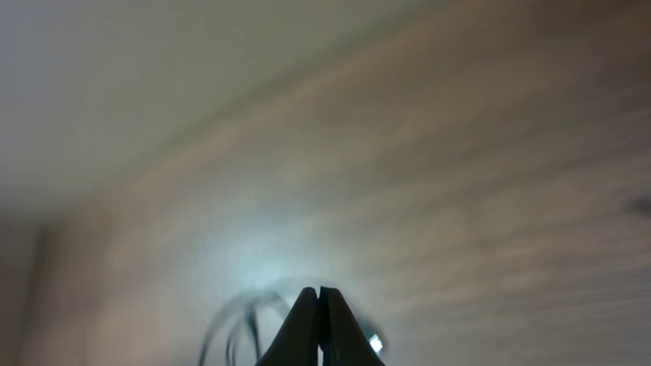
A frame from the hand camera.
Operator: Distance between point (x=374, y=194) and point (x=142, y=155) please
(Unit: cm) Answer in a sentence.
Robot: Measured point to point, point (x=374, y=194) and point (x=142, y=155) are 51.8 centimeters apart.
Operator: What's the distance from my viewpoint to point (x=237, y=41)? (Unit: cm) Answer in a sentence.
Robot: Point (x=237, y=41) lies at roughly 48.0 centimeters from the camera.
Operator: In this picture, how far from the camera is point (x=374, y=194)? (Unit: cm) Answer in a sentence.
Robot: The distance between the lens and point (x=374, y=194) is 43.1 centimeters.
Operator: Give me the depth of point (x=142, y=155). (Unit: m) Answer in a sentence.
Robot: The distance from the camera to point (x=142, y=155) is 0.688 meters.
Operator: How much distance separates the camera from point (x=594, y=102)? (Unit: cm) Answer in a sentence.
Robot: The camera sees point (x=594, y=102) at a depth of 34.4 centimeters.
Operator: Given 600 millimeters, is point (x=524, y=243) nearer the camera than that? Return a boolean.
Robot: true
